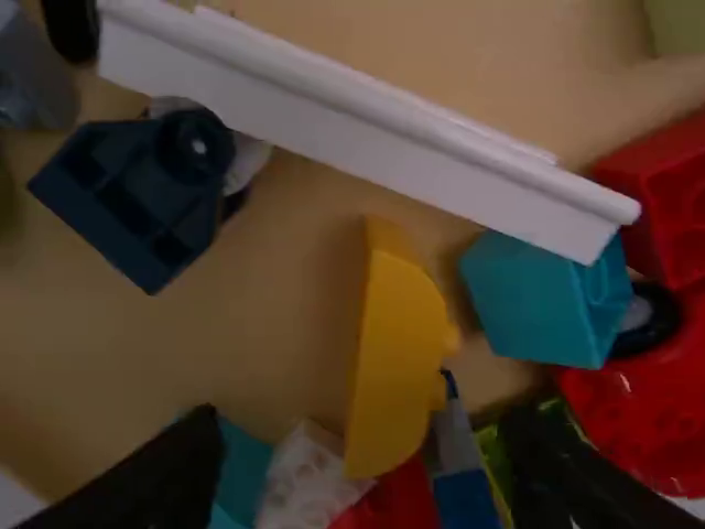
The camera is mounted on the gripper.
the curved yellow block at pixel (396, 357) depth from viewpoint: 10.1 centimeters
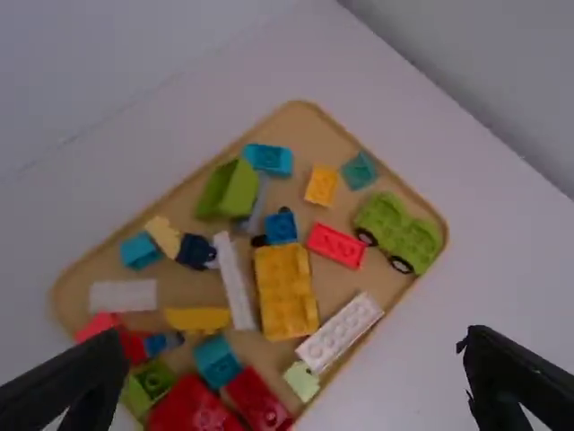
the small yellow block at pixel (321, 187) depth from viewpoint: 40.5 centimeters
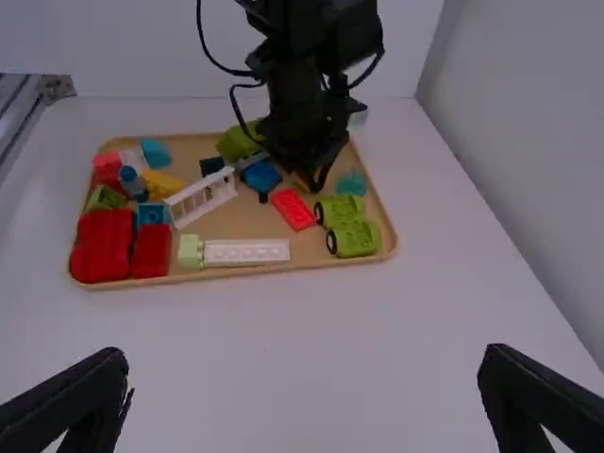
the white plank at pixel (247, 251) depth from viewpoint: 42.2 centimeters
